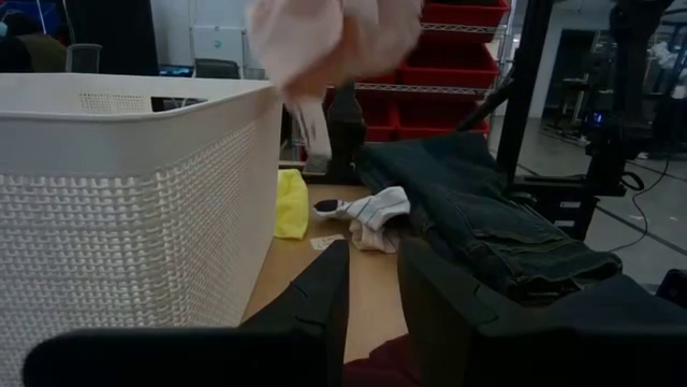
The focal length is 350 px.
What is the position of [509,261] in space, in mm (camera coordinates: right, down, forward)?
(183, 73, 387)

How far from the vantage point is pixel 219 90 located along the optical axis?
0.45 m

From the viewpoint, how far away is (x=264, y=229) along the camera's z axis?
0.44 metres

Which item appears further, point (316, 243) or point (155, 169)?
point (316, 243)

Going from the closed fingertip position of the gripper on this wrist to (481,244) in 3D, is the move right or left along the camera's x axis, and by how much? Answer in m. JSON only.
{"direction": "right", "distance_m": 0.153}

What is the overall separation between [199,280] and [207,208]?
0.153ft

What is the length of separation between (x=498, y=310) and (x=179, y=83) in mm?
493

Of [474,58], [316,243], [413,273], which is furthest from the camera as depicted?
[474,58]

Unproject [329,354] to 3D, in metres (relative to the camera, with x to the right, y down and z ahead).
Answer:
(-0.003, 0.027, 0.060)

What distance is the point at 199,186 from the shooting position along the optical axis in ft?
0.66

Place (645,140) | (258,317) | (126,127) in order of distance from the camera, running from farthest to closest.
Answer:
(645,140) > (126,127) > (258,317)

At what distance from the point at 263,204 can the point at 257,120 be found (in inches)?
5.07

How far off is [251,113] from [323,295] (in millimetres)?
239

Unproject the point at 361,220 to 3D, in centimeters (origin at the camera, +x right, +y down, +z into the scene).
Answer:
(2.2, 3.6, 50.9)

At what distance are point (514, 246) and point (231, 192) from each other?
341 millimetres

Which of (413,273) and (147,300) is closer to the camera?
(413,273)

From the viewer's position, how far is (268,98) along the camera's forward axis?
333 millimetres

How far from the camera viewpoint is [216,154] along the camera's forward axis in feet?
0.71

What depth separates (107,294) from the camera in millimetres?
185

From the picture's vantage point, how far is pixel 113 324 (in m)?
0.19

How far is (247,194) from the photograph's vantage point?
0.32 meters

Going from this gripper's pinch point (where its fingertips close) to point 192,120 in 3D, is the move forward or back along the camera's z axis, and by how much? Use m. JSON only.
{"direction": "forward", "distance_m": 0.066}

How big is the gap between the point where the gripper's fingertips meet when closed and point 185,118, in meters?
0.12

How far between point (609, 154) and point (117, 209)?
0.94 metres

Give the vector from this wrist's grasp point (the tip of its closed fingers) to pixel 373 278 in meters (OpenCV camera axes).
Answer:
(0.025, 0.090, 0.349)

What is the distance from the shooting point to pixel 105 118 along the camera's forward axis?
0.488 feet

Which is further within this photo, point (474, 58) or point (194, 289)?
point (474, 58)
